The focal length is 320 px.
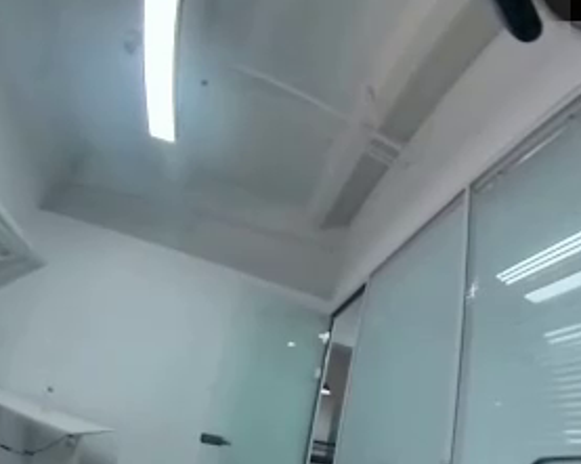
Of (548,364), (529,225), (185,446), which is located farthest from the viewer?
(185,446)

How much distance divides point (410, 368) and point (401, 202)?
4.199 ft

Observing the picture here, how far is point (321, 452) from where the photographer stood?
2448 mm

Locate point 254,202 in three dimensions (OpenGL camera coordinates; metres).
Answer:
(-0.361, 0.299, -3.470)

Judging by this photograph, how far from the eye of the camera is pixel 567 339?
535 millimetres

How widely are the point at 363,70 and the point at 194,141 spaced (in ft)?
5.42

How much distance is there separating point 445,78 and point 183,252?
2.52 meters

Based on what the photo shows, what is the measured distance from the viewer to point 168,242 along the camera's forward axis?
121.16 inches

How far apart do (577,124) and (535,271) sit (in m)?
0.56

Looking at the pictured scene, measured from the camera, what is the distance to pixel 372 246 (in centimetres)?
240.9

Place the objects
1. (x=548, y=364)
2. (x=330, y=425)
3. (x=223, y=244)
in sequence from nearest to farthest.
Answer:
1. (x=548, y=364)
2. (x=330, y=425)
3. (x=223, y=244)

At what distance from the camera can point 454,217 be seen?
1374 mm

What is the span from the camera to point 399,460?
3.125ft

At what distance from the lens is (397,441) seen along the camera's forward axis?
3.376 feet

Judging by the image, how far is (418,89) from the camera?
2.16 metres

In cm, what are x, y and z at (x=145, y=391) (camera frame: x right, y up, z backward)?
(-121.9, -115.6, -235.6)

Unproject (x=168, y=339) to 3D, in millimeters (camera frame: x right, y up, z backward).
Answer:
(-1039, -817, -2606)

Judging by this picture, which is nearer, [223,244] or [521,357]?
[521,357]

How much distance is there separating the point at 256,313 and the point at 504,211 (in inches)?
87.02

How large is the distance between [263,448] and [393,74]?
9.310ft

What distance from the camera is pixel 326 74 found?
89.01 inches

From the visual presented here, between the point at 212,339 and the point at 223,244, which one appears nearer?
the point at 212,339

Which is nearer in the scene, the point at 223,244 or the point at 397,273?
the point at 397,273
